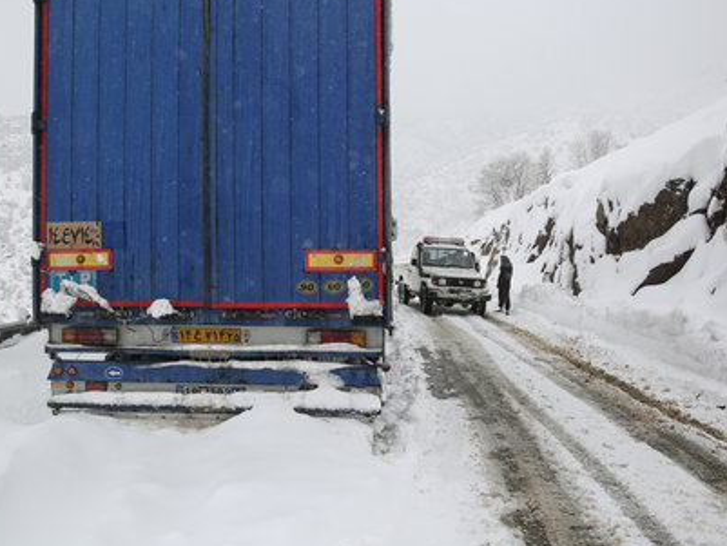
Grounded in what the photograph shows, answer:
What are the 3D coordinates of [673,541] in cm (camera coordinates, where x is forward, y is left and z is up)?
(353, -203, -175)

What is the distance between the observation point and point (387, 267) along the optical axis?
4499 mm

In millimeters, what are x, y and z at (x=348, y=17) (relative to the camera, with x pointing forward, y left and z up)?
(4414, 141, 2321)

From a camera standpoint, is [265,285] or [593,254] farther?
[593,254]

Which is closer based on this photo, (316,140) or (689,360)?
(316,140)

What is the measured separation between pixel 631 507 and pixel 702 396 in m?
3.79

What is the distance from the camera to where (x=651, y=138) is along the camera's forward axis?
1813 cm

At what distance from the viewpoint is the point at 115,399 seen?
15.1 feet

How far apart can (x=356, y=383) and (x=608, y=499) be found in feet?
7.11

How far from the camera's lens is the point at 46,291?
453cm

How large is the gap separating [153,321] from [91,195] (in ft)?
4.31

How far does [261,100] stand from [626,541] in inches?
172

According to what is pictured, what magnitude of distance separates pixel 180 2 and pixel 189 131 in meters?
1.19

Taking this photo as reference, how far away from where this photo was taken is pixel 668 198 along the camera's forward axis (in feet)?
40.0

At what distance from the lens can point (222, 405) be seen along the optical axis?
460cm

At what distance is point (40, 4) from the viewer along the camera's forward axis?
14.4 ft

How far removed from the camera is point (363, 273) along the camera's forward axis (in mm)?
4525

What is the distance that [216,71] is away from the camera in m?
4.42

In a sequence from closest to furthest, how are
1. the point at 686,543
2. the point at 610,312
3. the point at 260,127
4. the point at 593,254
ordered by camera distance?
the point at 686,543 < the point at 260,127 < the point at 610,312 < the point at 593,254

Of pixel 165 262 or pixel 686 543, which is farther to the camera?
pixel 165 262

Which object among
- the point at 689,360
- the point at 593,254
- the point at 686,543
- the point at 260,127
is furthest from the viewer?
the point at 593,254

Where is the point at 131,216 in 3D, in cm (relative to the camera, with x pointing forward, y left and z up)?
(449, 215, 53)

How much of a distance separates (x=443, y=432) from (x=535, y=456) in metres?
0.94
